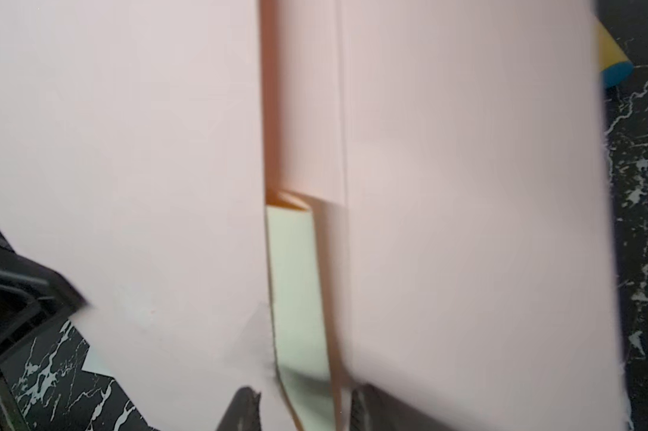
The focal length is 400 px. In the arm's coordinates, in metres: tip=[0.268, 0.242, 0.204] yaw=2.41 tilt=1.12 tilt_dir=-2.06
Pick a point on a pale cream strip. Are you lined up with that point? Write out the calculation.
Pale cream strip: at (294, 286)
Where the gripper would land if lowered straight down: (308, 405)
Error right in the image ≈ 0.012 m (measured parallel to the ground, though from here the point appears left of the landing spot)
Error up in the image ≈ 0.016 m
Image right, in the arm's axes = (cos(yaw), sin(yaw)) = (cos(2.41), sin(2.41)) = (-0.744, 0.668)
Image up, in the arm's axes = (-sin(yaw), cos(yaw)) = (-0.668, -0.744)
Move = error right × image right + error up × image up = 0.012 × (-0.744, 0.668) + 0.016 × (-0.668, -0.744) = (-0.020, -0.004) m
Target = tip + move = (0.268, 0.242) + (-0.020, -0.004) = (0.248, 0.238) m
Length of the move = √((-0.020)² + (-0.004)²) = 0.02040 m
Lined up (within 0.02 m)? 0.02040 ≥ 0.02, so no
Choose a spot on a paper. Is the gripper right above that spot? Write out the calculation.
Paper: at (60, 63)
Where the gripper would land if lowered straight down: (308, 405)
Error right in the image ≈ -0.013 m
Error up in the image ≈ 0.044 m
Image right, in the arm's axes = (cos(yaw), sin(yaw)) = (cos(2.41), sin(2.41)) = (-0.744, 0.668)
Image up, in the arm's axes = (-sin(yaw), cos(yaw)) = (-0.668, -0.744)
Move = error right × image right + error up × image up = -0.013 × (-0.744, 0.668) + 0.044 × (-0.668, -0.744) = (-0.020, -0.041) m
Target = tip + move = (0.268, 0.242) + (-0.020, -0.041) = (0.248, 0.201) m
Length of the move = √((-0.020)² + (-0.041)²) = 0.046 m
Lined up (within 0.02 m)? 0.046 ≥ 0.02, so no
